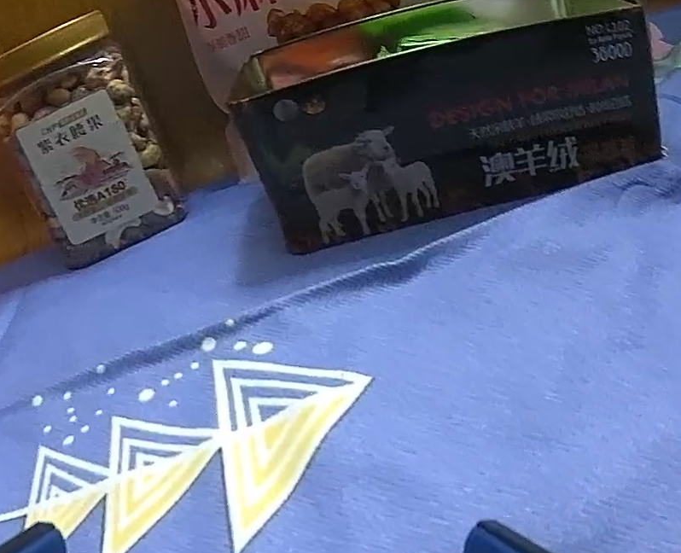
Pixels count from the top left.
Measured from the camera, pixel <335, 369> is 9 in away.
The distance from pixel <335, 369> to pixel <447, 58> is 6 in.
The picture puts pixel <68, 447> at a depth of 9 in.
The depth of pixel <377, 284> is 10 in.
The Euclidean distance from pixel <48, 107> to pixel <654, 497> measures 15 in.
